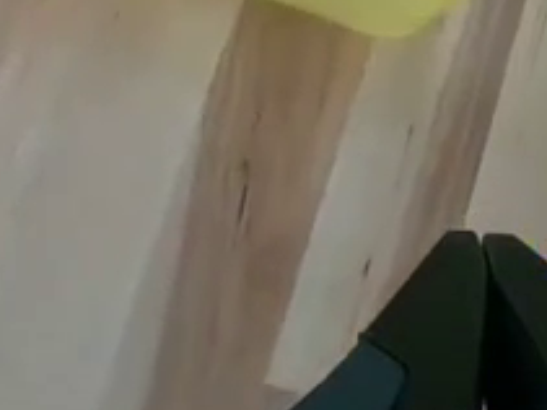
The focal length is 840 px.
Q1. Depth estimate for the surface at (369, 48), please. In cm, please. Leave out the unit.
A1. 26.4

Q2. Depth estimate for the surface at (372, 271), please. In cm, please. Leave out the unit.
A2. 25.6

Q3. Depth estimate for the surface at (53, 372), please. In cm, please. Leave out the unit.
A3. 25.8

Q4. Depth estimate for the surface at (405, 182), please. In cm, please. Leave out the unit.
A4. 25.8

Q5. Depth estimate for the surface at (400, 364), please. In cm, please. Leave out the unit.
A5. 7.0

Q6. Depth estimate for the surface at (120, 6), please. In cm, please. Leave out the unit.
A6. 27.0

